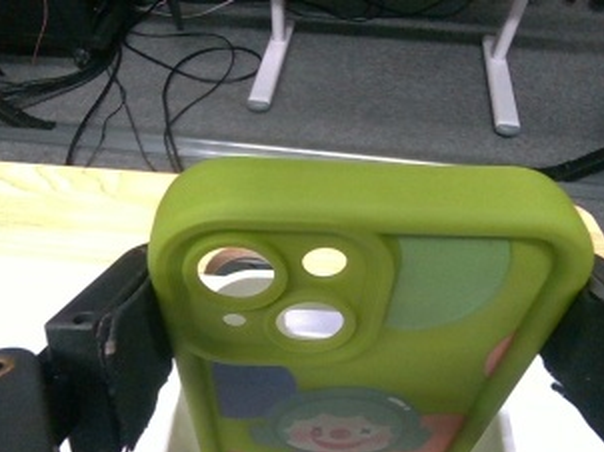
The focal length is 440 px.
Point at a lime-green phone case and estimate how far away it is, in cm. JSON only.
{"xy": [359, 345], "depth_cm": 8.3}
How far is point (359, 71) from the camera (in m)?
1.467
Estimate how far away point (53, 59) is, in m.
1.427
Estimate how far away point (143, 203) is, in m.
0.318
